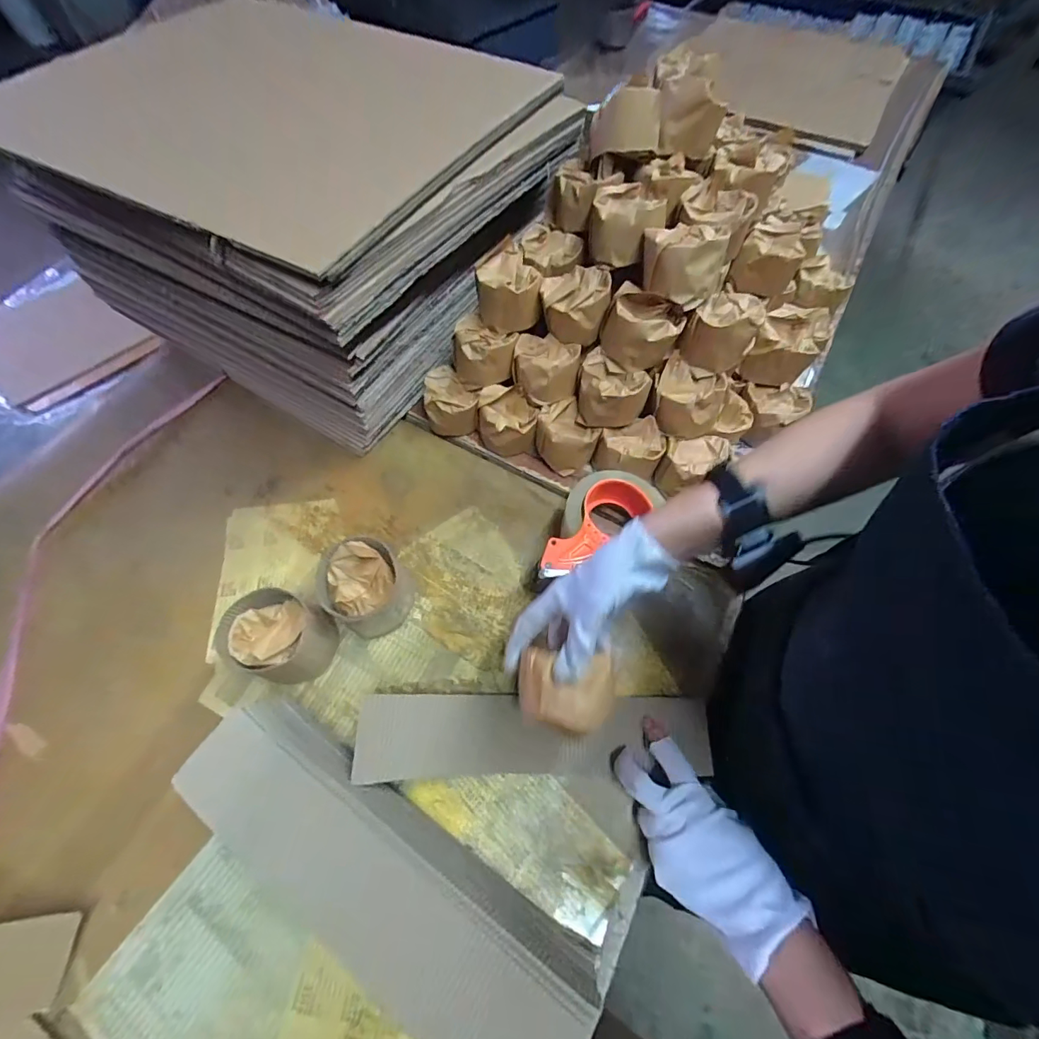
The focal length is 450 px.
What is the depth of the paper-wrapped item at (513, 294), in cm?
56.8
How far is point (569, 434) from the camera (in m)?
0.56
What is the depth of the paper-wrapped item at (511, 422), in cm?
59.9
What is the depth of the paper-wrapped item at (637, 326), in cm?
52.0
